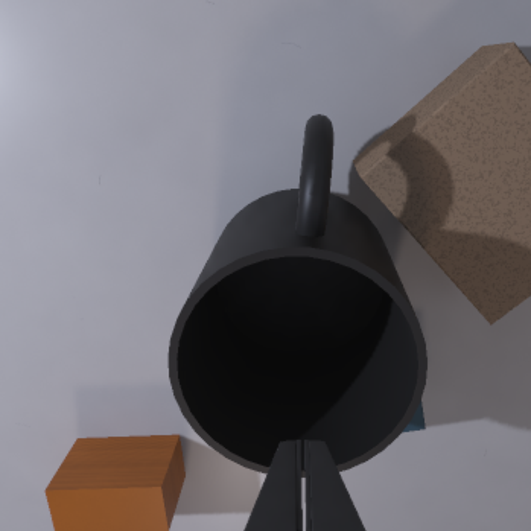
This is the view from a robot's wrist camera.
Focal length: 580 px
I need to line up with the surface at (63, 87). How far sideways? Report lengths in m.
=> left by 0.10 metres
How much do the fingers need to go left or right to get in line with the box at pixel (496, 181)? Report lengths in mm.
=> right by 74 millimetres
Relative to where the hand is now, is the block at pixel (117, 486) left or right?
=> left
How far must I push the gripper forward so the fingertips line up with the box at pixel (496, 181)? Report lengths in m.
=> 0.10 metres
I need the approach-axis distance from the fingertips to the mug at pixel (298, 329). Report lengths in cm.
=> 13 centimetres
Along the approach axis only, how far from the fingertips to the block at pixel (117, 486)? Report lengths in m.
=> 0.09 metres
